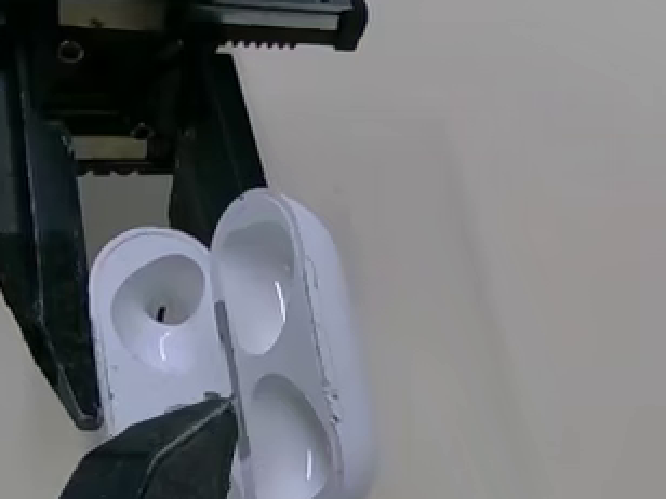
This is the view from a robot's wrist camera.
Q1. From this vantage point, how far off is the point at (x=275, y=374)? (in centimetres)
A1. 12.3 cm

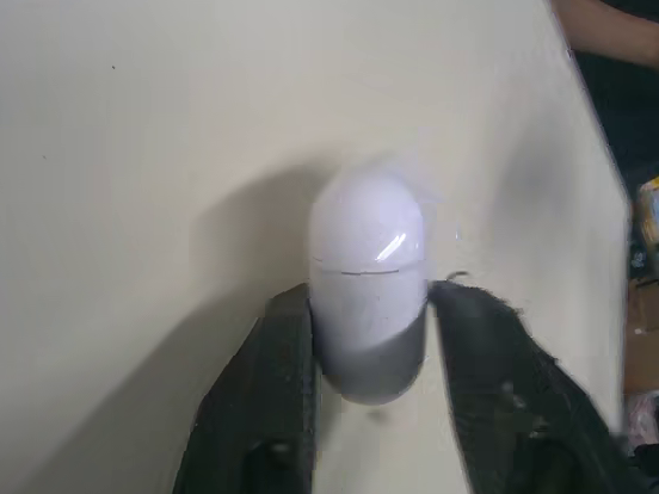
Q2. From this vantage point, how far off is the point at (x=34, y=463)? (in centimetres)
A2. 6.7 cm

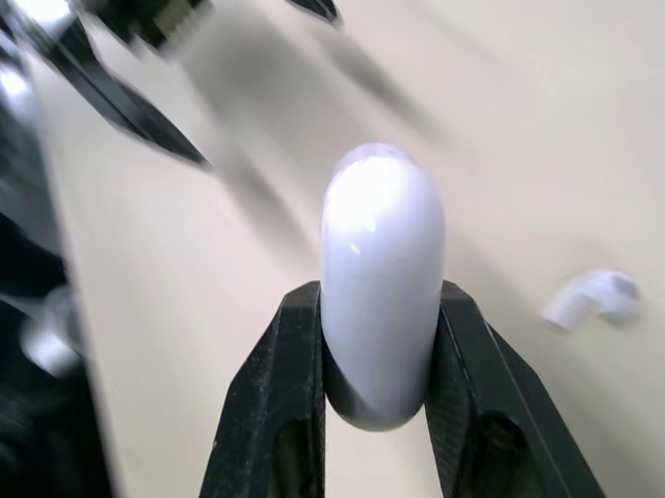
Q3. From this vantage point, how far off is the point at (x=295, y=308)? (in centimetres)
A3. 7.4 cm

